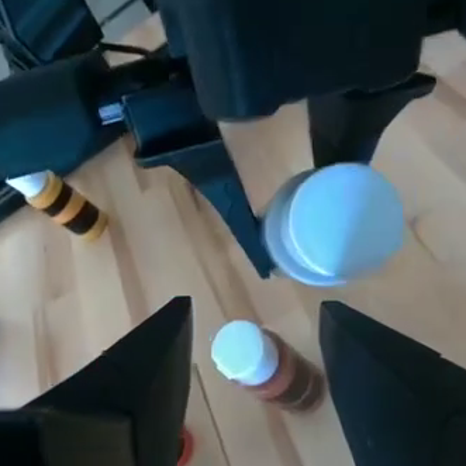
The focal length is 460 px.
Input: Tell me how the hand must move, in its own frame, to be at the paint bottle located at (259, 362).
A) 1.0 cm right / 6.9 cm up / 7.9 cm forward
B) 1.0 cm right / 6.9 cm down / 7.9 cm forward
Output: B) 1.0 cm right / 6.9 cm down / 7.9 cm forward
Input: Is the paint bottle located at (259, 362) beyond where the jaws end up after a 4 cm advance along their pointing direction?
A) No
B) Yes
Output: B) Yes
